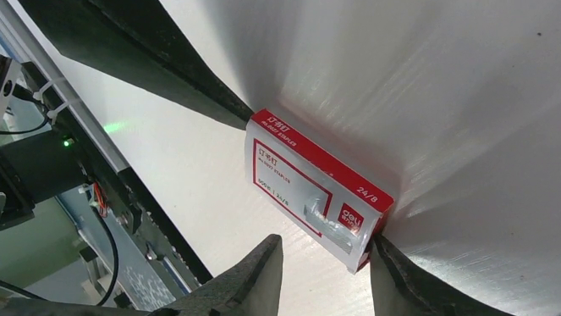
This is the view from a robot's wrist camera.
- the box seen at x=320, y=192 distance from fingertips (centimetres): 2
